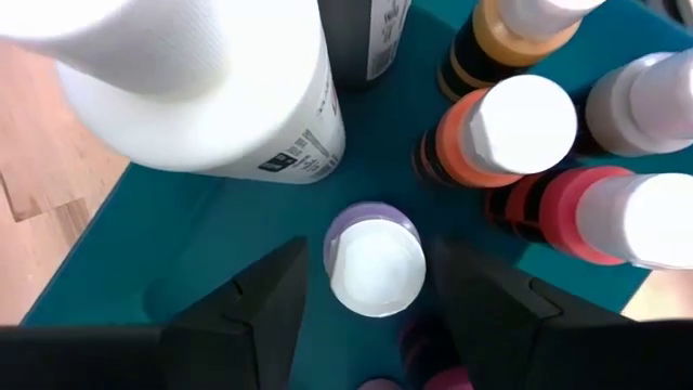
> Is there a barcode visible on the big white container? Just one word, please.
Yes
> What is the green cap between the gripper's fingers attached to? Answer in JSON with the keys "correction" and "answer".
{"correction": "The cap between the fingers is white, not green.", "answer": "It is on a small bottle with a purple collar."}
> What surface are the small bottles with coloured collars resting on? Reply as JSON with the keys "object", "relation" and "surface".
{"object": "small bottles with coloured collars", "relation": "on", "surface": "teal surface"}
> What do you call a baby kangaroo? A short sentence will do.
A baby kangaroo is called a joey.
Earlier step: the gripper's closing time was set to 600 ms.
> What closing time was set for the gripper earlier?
The gripper's closing time was set to 600 ms.
